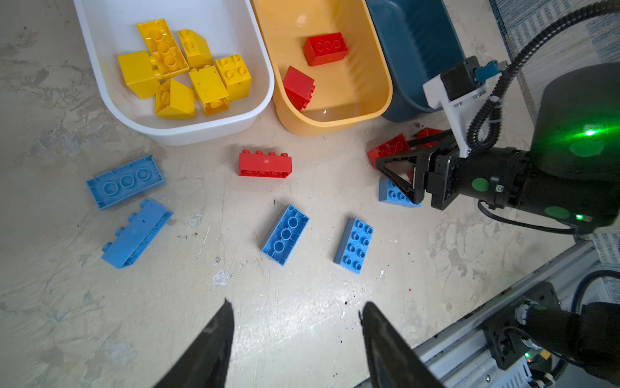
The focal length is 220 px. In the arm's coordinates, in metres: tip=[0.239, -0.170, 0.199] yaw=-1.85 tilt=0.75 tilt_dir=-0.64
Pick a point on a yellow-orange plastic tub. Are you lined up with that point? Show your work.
Yellow-orange plastic tub: pixel (352, 96)
Where the gripper would land if lowered straight down: (253, 266)
Gap right in the image ≈ 0.142 m
Gap up in the image ≈ 0.239 m
Image right, in the arm's axes = (cos(yaw), sin(yaw)) = (cos(-1.85), sin(-1.85)) = (-0.276, -0.961)
Image up, in the arm's axes = (-sin(yaw), cos(yaw)) = (0.961, -0.276)
Move = gap right * image right + gap up * image up = 0.142 * (-0.276, -0.961) + 0.239 * (0.961, -0.276) = (0.190, -0.202) m
Target = tip + move = (0.239, -0.170) + (0.190, -0.202) = (0.429, -0.372) m
Distance to move = sqrt(0.190^2 + (-0.202)^2) = 0.277 m
Lined up (within 0.02 m)? 0.277 >= 0.02, so no
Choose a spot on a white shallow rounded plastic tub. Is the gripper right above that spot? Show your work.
White shallow rounded plastic tub: pixel (222, 20)
Where the gripper would land if lowered straight down: (253, 266)
Gap right in the image ≈ -0.058 m
Gap up in the image ≈ 0.307 m
Image right, in the arm's axes = (cos(yaw), sin(yaw)) = (cos(-1.85), sin(-1.85)) = (-0.276, -0.961)
Image up, in the arm's axes = (-sin(yaw), cos(yaw)) = (0.961, -0.276)
Move = gap right * image right + gap up * image up = -0.058 * (-0.276, -0.961) + 0.307 * (0.961, -0.276) = (0.311, -0.029) m
Target = tip + move = (0.239, -0.170) + (0.311, -0.029) = (0.550, -0.199) m
Distance to move = sqrt(0.311^2 + (-0.029)^2) = 0.312 m
Lined up (within 0.02 m)? 0.312 >= 0.02, so no
